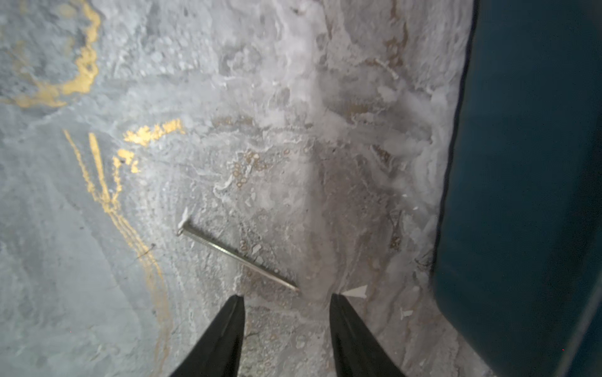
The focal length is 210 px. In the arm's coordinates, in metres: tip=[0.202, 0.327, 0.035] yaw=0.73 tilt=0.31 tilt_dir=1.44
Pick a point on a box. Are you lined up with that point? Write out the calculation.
Box: pixel (520, 163)
Spot straight below the gripper: (283, 272)
Gap right in the picture ≈ 0.089 m
Gap up in the picture ≈ 0.061 m
Picture right, in the arm's axes = (cos(yaw), sin(yaw)) = (cos(0.73), sin(0.73)) = (0.745, 0.667)
Picture up, in the arm's axes = (-sin(yaw), cos(yaw)) = (-0.667, 0.745)
Move = gap right * picture right + gap up * picture up = 0.089 * (0.745, 0.667) + 0.061 * (-0.667, 0.745) = (0.026, 0.105) m
New position = tip + move = (0.202, 0.327) + (0.026, 0.105) = (0.228, 0.432) m
Distance to move = sqrt(0.026^2 + 0.105^2) = 0.108 m
Lined up (within 0.02 m)? 0.108 >= 0.02, so no
